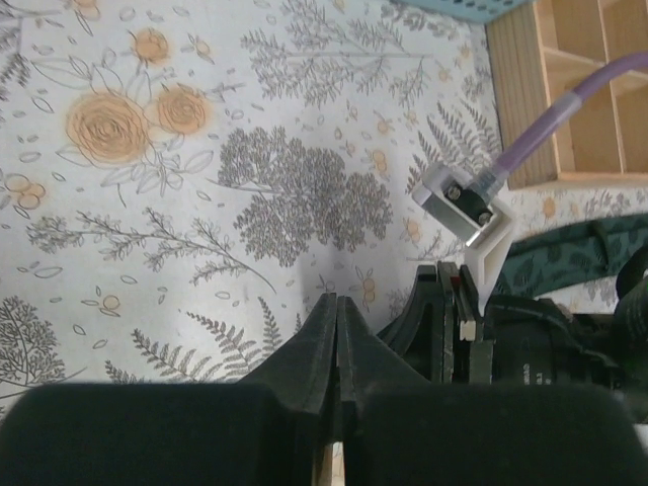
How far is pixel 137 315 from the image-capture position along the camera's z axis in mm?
235

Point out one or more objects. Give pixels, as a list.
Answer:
- tie (583, 247)

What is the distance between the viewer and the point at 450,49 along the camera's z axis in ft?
1.234

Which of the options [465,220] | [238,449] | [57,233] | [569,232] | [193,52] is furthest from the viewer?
[569,232]

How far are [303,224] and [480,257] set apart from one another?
12.3 centimetres

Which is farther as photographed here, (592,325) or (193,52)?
(193,52)

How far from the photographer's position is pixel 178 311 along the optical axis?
0.806 ft

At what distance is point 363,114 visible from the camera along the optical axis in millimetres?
323

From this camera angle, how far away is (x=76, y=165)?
0.752 feet

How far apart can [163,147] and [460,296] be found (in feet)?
0.597

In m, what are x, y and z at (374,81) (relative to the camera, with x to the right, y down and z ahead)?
(0.039, -0.123, 0.331)

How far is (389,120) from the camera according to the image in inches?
13.17

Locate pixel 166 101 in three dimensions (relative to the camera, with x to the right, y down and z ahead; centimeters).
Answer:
(-9.0, -8.1, 25.5)

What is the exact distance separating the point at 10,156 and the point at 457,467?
253 mm

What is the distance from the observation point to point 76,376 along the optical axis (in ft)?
0.720

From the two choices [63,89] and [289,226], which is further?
[289,226]

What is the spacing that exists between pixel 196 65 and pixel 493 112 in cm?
26.8

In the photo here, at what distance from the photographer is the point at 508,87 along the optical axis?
1.272ft
